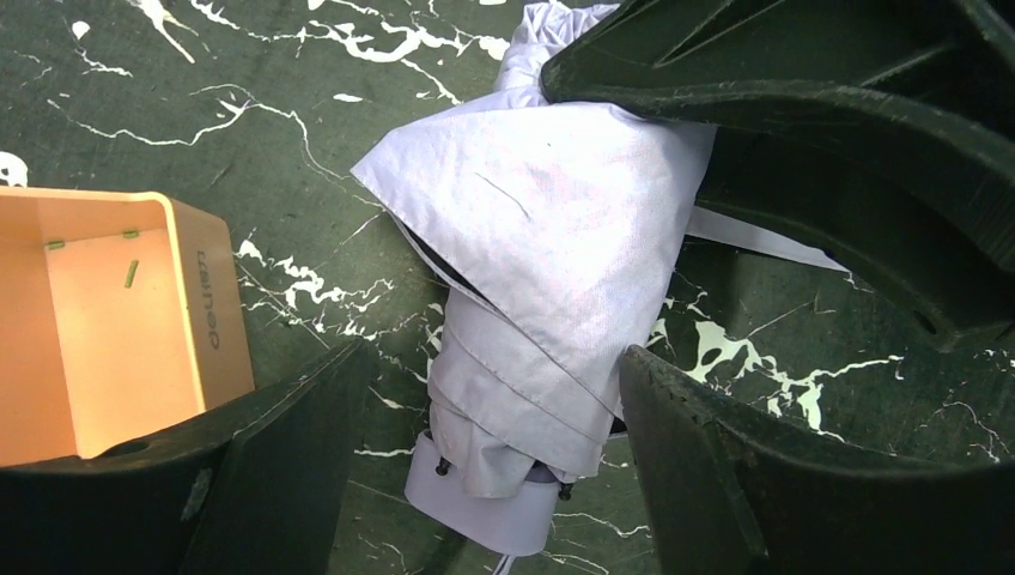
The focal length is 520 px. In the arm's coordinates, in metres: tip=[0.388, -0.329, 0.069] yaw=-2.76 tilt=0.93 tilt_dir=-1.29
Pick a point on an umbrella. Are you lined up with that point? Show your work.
Umbrella: at (564, 238)
Spot straight below the gripper: (490, 353)
Error right in the picture ≈ 0.018 m
Error up in the picture ≈ 0.032 m
Picture right, in the arm's axes = (cos(yaw), sin(yaw)) = (cos(-2.76), sin(-2.76)) = (-0.928, -0.372)
Picture up, in the arm's axes = (-sin(yaw), cos(yaw)) = (0.372, -0.928)
Move = error right × picture right + error up × picture up = 0.018 × (-0.928, -0.372) + 0.032 × (0.372, -0.928) = (-0.005, -0.036) m
Goal = tip + move = (0.388, -0.329) + (-0.005, -0.036) = (0.383, -0.365) m
Distance to move = √((-0.005)² + (-0.036)²) = 0.036 m
Lined up (within 0.02 m)? 0.036 ≥ 0.02, so no
